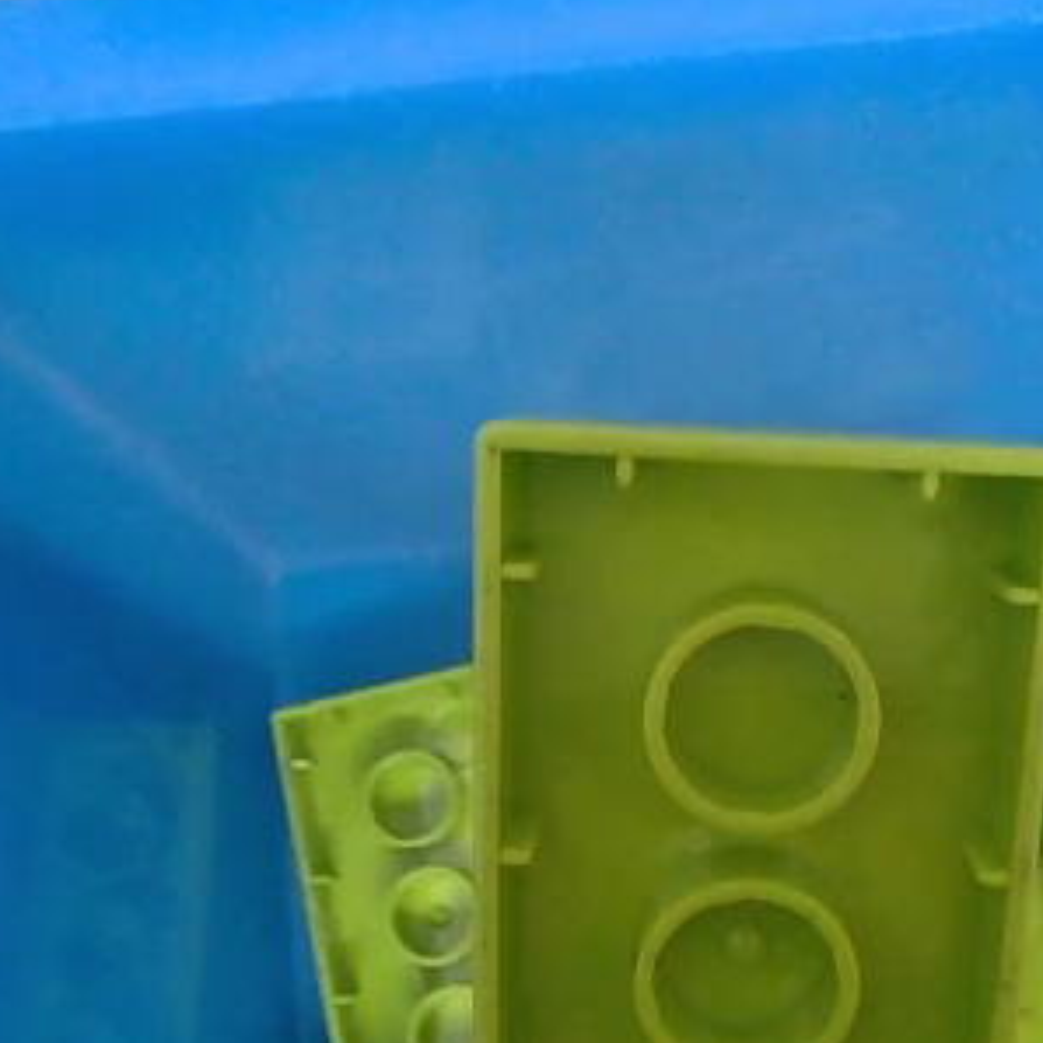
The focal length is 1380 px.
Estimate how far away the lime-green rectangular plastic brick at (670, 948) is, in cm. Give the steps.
Physical size ≈ 2.9 cm
Endpoints: (483, 940), (1015, 964)
Size in the image = sqrt((1015 - 483)^2 + (964 - 940)^2) = 533 px
Depth = focal length * physical size / size in the image = 1380 * 2.9 / 533 = 7.5 cm
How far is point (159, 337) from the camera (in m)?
0.127
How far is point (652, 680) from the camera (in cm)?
7.3
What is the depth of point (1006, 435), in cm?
17.6
